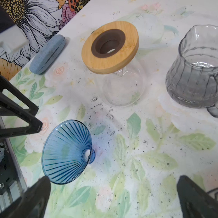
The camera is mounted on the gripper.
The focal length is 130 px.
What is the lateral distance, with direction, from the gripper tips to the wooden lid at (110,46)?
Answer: 0.4 cm to the left.
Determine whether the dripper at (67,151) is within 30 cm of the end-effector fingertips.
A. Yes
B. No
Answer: A
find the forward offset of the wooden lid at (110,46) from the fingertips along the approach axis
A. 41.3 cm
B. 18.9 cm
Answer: B
